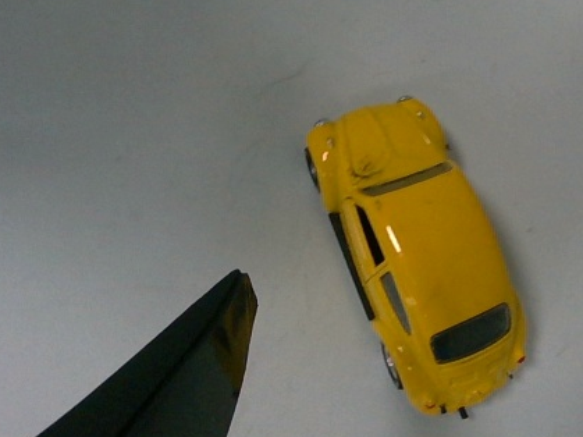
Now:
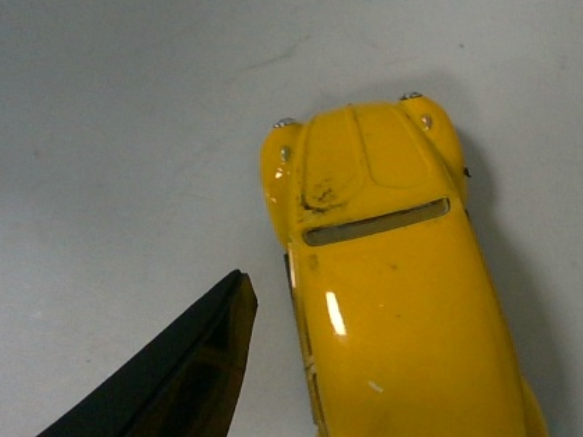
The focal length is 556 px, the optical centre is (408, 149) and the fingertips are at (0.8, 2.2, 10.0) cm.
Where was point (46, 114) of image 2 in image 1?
[119, 126]
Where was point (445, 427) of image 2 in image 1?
[473, 294]
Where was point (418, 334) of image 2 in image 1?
[449, 244]
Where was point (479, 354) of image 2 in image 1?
[484, 251]
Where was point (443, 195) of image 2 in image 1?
[442, 161]
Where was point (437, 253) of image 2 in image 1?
[451, 193]
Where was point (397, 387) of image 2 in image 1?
[442, 269]
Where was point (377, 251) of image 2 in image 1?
[417, 194]
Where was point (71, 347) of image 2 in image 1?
[179, 296]
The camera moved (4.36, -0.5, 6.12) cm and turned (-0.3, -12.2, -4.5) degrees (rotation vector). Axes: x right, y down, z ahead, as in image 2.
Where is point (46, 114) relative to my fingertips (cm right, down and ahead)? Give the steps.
Same point in image 1: (119, 126)
Lens distortion: small
Without the rotation = (119, 126) rotated by (0.3, 12.2, 4.5) degrees = (259, 109)
Disparity in x = 259 - 46 = 213 px
Pixels from centre = 259 - 408 = -149 px
Depth = (focal length * move right - pixels from centre * move ahead) / disparity = (556 * 4.36 - (-149) * 6.12) / 213 = (2424.16 - (-911.88)) / 213 = 3336.04 / 213 = 15.7 cm
Right of the camera = (x - centre x) * depth / focal length = (46 - 408) * 15.7 / 556 = -10.2 cm
Down from the camera = (y - centre y) * depth / focal length = (114 - 149) * 15.7 / 556 = -1.0 cm
From the fingertips = (right, down, depth) - fingertips = (-10.2, -1.0, 15.7) - (0.8, 2.2, 10.0) = (-11.0, -3.2, 5.7) cm
Is that point where the fingertips would close? no
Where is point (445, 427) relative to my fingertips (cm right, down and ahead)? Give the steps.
Same point in image 1: (473, 294)
Lens distortion: small
Without the rotation = (473, 294) rotated by (0.3, 12.2, 4.5) degrees = (585, 307)
Disparity in x = 585 - 445 = 140 px
Pixels from centre = 585 - 408 = 177 px
Depth = (focal length * move right - pixels from centre * move ahead) / disparity = (556 * 4.36 - 177 * 6.12) / 140 = (2424.16 - 1083.24) / 140 = 1340.92 / 140 = 9.6 cm
Right of the camera = (x - centre x) * depth / focal length = (445 - 408) * 9.6 / 556 = 0.6 cm
Down from the camera = (y - centre y) * depth / focal length = (427 - 149) * 9.6 / 556 = 4.8 cm
From the fingertips = (right, down, depth) - fingertips = (0.6, 4.8, 9.6) - (0.8, 2.2, 10.0) = (-0.2, 2.6, -0.4) cm
Is that point where the fingertips would close? no
